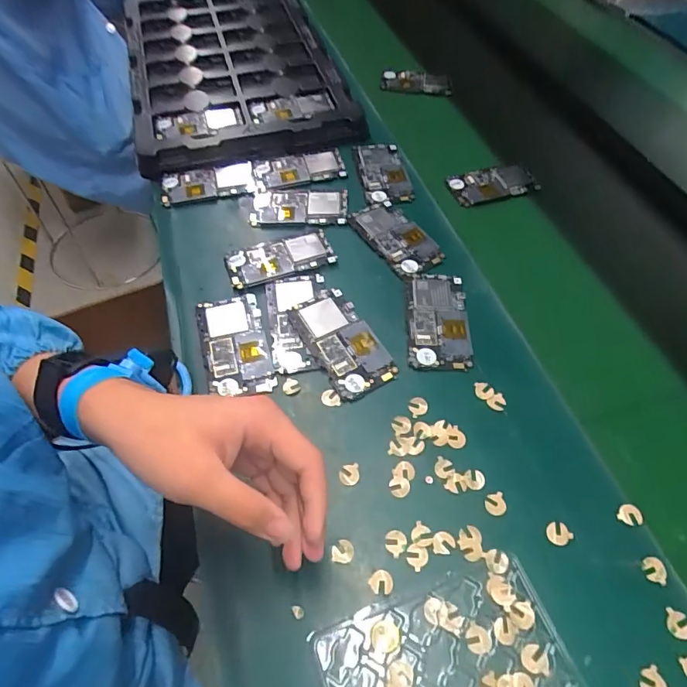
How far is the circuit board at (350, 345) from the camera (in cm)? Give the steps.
Endpoints: (306, 301), (368, 393)
True size ~ 11.5 cm
Apparent size = sqrt((368 - 306)**2 + (393 - 301)**2) = 111 px
Focal length ~ 480 px
Distance from the camera = focal length * true size / apparent size = 480 * 11.5 / 111 = 49.7 cm
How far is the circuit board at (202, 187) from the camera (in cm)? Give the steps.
Endpoints: (161, 192), (253, 177)
True size ~ 12.9 cm
Apparent size = sqrt((253 - 161)**2 + (192 - 177)**2) = 93 px
Distance from the camera = focal length * true size / apparent size = 480 * 12.9 / 93 = 66.6 cm
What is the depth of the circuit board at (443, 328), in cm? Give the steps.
Endpoints: (440, 275), (440, 370)
True size ~ 10.2 cm
Apparent size = 370 - 275 = 95 px
Distance from the camera = focal length * true size / apparent size = 480 * 10.2 / 95 = 51.5 cm
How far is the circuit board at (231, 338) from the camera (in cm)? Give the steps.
Endpoints: (225, 300), (245, 394)
True size ~ 10.1 cm
Apparent size = sqrt((245 - 225)**2 + (394 - 300)**2) = 96 px
Distance from the camera = focal length * true size / apparent size = 480 * 10.1 / 96 = 50.5 cm
